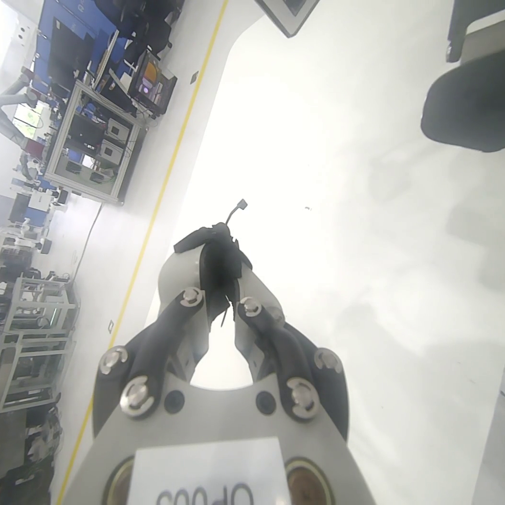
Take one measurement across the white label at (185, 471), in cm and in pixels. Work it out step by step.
Real span ≈ 3.7 cm
Opposite edges: (131, 471), (285, 471)
Span in pixels = 285 - 131 = 154 px
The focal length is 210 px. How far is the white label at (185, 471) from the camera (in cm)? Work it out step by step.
Distance from the camera = focal length * real span / span in pixels = 210 * 3.7 / 154 = 5.0 cm
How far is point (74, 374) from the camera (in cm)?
296.1
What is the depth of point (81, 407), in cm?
252.3
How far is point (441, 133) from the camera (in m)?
0.119
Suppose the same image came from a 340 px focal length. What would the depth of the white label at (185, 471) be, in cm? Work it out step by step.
Distance from the camera = focal length * real span / span in pixels = 340 * 3.7 / 154 = 8.2 cm
